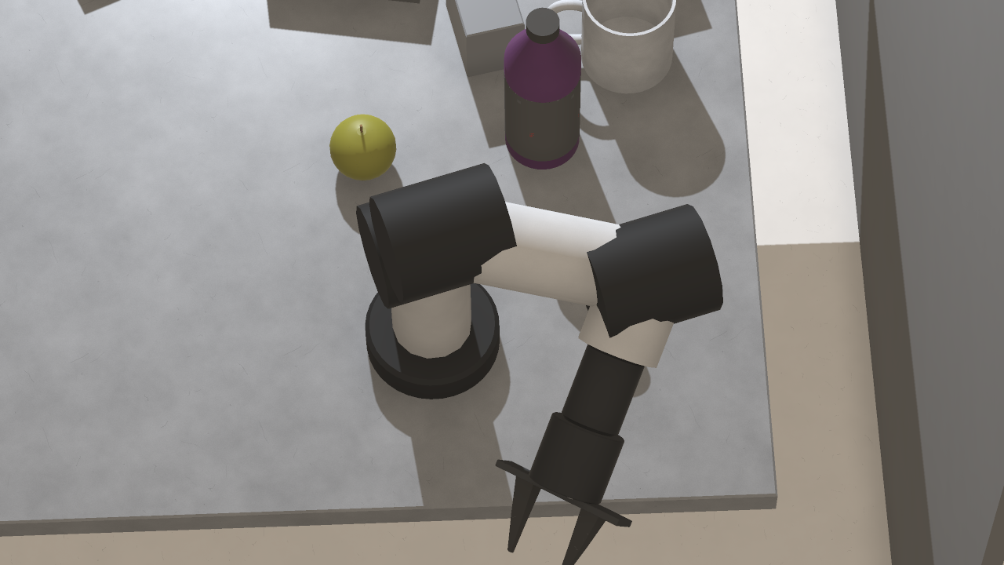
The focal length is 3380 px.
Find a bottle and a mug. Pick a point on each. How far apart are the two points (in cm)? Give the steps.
Bottle: pixel (542, 92), depth ≈ 302.5 cm
Mug: pixel (624, 41), depth ≈ 310.3 cm
Offset across the image ≈ 9.3 cm
Depth offset = 310.3 - 302.5 = 7.8 cm
Total distance = sqrt(offset across the image^2 + depth offset^2) = sqrt(9.3^2 + 7.8^2) = 12.1 cm
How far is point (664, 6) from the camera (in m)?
3.167
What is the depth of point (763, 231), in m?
3.978
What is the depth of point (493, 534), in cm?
379.2
